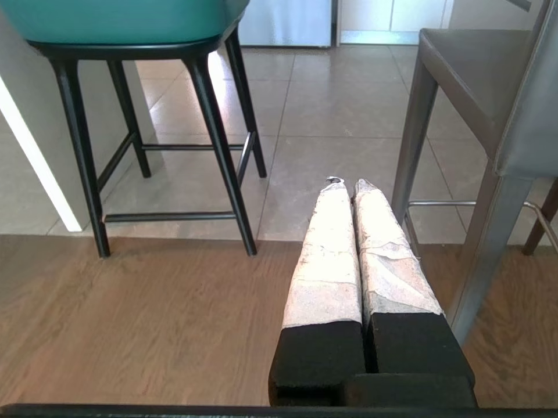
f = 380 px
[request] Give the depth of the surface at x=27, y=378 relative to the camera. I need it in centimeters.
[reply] 81.9
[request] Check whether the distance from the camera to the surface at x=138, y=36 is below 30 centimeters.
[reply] No
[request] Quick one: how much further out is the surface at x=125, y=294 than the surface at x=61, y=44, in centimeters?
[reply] 25.5
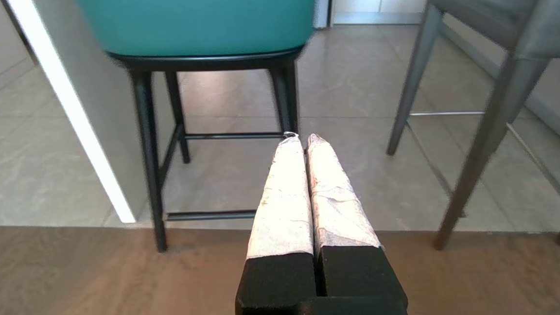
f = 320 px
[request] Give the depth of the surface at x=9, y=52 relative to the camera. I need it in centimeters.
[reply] 167.3
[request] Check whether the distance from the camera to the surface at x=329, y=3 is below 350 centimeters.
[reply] Yes
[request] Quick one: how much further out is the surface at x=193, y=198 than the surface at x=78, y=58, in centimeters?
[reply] 34.5
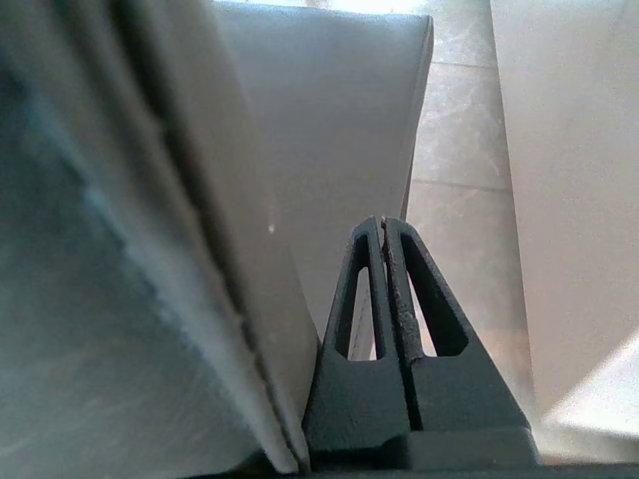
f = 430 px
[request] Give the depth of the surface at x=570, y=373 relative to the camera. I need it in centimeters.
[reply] 53.9
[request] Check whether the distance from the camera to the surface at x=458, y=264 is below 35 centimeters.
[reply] No
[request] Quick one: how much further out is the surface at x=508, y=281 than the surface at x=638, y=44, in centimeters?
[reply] 30.5
